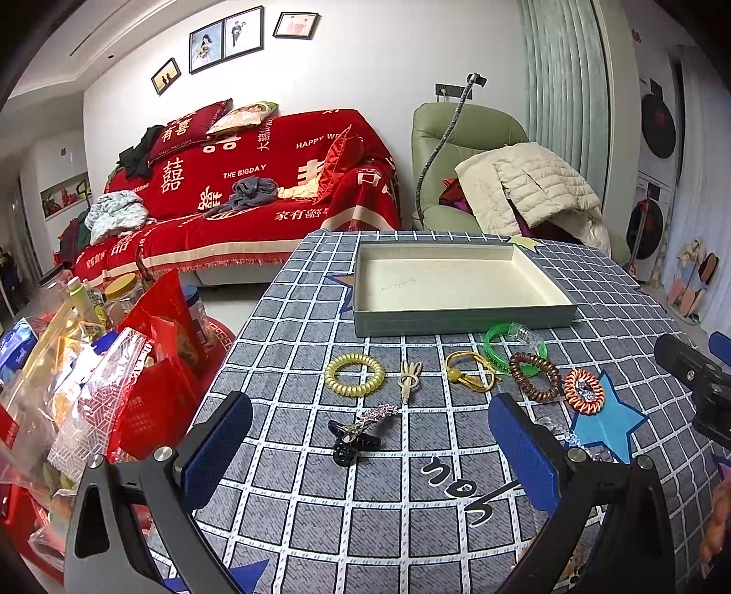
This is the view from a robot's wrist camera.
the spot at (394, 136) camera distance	160.8 cm.
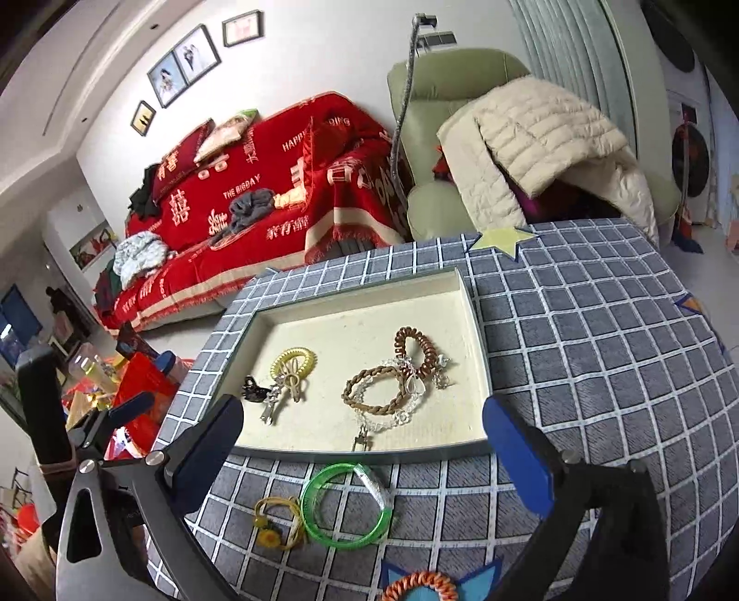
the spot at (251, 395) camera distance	30.3 cm.
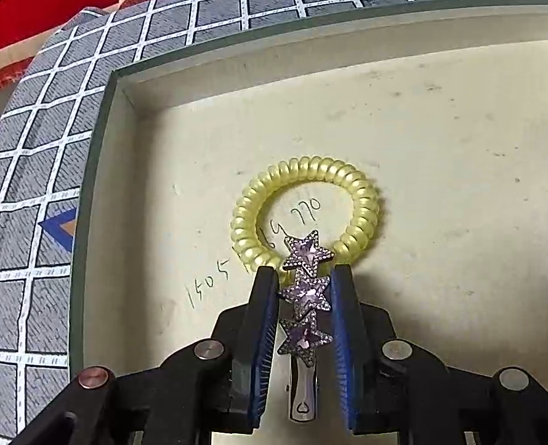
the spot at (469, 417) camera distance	6.0 cm.
